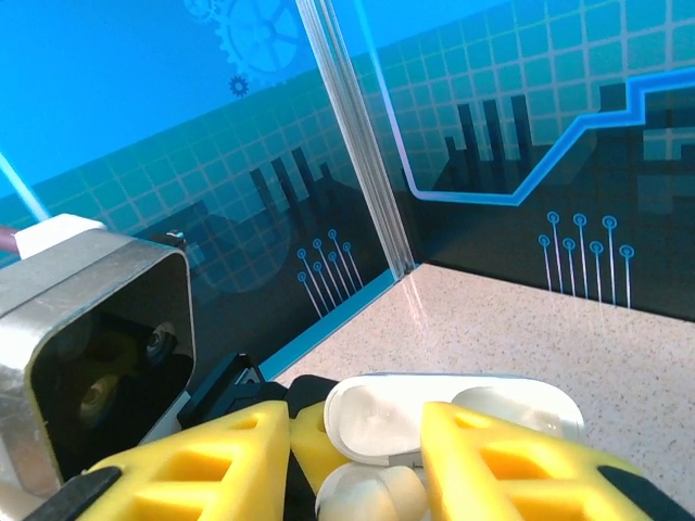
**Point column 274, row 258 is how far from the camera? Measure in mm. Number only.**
745

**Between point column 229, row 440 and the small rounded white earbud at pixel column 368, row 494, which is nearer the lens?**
point column 229, row 440

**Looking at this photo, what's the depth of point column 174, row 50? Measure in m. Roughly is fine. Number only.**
0.60

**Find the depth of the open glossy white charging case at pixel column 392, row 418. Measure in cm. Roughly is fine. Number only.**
11

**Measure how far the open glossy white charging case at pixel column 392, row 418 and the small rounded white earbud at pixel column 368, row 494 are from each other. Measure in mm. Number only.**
20

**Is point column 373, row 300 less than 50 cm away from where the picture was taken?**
nope

